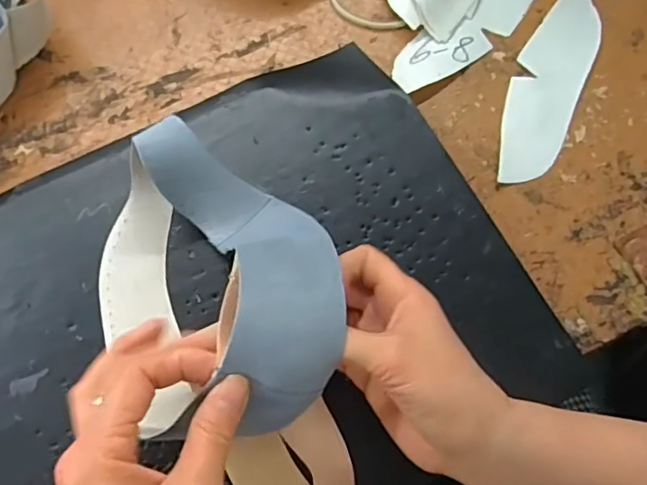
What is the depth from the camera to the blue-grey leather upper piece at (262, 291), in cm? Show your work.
Edges: (168, 116), (168, 433)
Physical size across the line of sight ≈ 18.7 cm
Size in pixels = 433 - 116 = 317 px
Focal length ≈ 570 px
Distance = focal length × physical size / size in pixels = 570 × 18.7 / 317 = 33.6 cm
